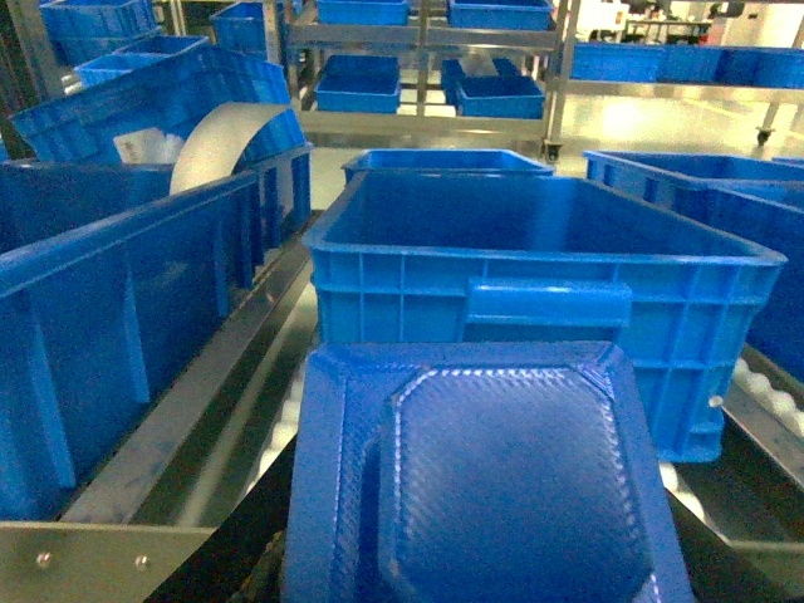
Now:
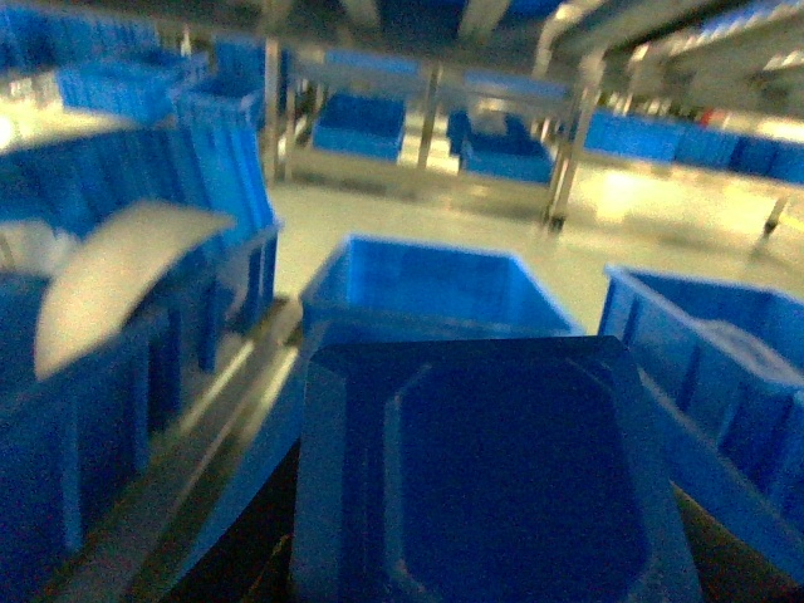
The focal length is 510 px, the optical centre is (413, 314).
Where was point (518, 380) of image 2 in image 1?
on the gripper
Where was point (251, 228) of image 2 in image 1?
[291, 143]
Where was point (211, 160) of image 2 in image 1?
[258, 84]
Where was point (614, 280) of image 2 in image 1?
[591, 159]
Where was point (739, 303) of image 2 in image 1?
[702, 171]
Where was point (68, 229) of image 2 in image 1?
[174, 132]
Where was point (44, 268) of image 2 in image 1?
[159, 161]
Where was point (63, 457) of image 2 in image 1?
[215, 246]
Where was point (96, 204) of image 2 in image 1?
[193, 110]
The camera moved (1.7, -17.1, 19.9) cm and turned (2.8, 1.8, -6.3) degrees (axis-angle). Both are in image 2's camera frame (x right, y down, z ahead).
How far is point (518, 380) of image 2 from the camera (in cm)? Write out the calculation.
Same point in image 1: it moves with the camera, so can't triangulate
Depth ≈ 6.5 cm
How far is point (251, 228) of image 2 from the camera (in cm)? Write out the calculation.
Same point in image 1: (291, 143)
Lens distortion: small
Without the rotation = (291, 143) rotated by (-2.8, -1.8, 6.3) degrees = (294, 156)
Shift in y = 156 - 228 = -72 px
Pixels from centre = 156 - 314 = -158 px
Depth = (focal length · move down - pixels from centre · move ahead) / shift = (510 · (-17.1) - (-158) · 19.9) / (-72) = (-8721 - (-3144.2)) / (-72) = -5576.8 / (-72) = 77.5 cm
